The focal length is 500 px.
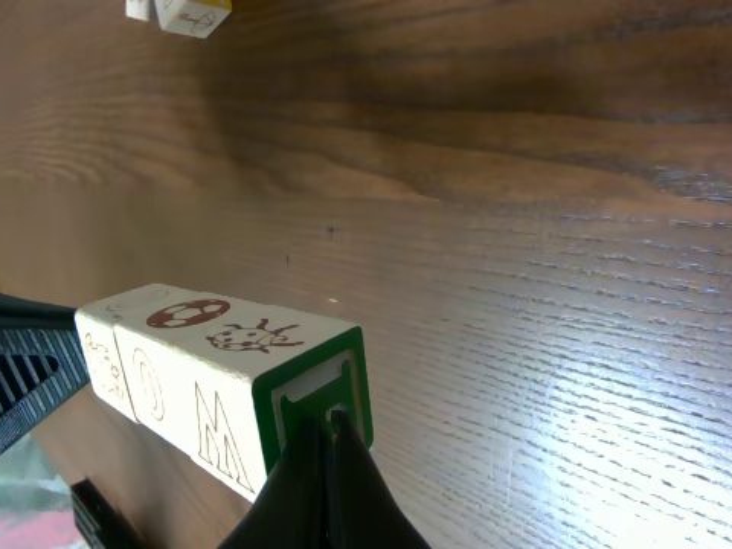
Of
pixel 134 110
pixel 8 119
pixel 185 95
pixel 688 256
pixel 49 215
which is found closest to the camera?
pixel 688 256

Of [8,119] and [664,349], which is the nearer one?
[664,349]

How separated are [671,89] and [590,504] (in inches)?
5.32

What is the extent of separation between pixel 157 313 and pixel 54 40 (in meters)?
0.463

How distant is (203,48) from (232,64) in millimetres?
32

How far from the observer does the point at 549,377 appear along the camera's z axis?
181 mm

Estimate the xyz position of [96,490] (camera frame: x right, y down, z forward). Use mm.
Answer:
(-333, 268, 577)

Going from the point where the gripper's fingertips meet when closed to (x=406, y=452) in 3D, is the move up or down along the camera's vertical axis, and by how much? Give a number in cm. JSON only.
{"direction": "down", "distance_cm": 4.7}

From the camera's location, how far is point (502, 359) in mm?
192

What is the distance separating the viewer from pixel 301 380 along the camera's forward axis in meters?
0.102

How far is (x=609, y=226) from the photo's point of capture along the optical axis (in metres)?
0.161

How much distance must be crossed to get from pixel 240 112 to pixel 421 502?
0.730 ft

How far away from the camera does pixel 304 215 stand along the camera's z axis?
0.823 ft

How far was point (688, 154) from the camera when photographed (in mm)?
145

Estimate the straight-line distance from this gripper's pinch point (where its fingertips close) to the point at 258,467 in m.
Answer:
0.012

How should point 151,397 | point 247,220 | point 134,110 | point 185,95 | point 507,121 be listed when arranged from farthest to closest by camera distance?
point 134,110 → point 185,95 → point 247,220 → point 507,121 → point 151,397

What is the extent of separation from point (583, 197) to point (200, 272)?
0.245 metres

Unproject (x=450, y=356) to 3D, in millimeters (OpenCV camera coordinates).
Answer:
(34, 33, 207)

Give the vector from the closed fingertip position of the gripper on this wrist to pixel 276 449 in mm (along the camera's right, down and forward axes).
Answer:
(-7, 0, 2)

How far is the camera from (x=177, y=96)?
313mm

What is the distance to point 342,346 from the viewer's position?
0.111 meters

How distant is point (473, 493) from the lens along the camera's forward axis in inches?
8.28

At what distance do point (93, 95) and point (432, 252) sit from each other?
35.9 centimetres

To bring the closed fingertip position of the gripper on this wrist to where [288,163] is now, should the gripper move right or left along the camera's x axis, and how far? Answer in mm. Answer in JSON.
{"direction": "left", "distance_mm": 30}

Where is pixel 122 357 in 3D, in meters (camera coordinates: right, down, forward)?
(-0.066, 0.023, 0.128)

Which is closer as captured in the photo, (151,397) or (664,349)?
(151,397)
